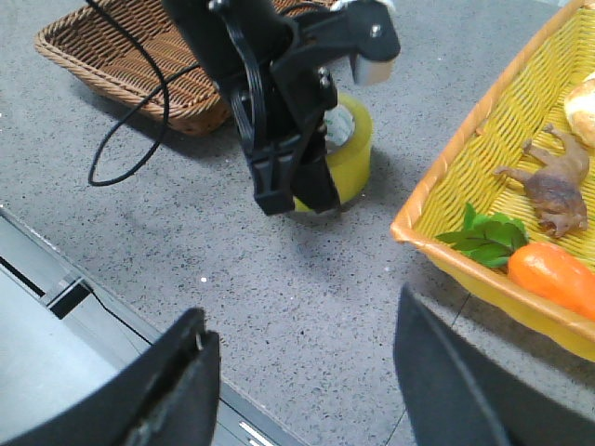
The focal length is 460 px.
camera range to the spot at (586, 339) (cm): 25.3
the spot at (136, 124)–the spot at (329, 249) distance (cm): 26.3
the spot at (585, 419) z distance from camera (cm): 6.5
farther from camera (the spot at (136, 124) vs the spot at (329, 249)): spot at (136, 124)
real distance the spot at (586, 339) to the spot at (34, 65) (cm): 63.5
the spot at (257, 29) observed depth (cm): 26.3
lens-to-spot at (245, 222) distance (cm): 40.3
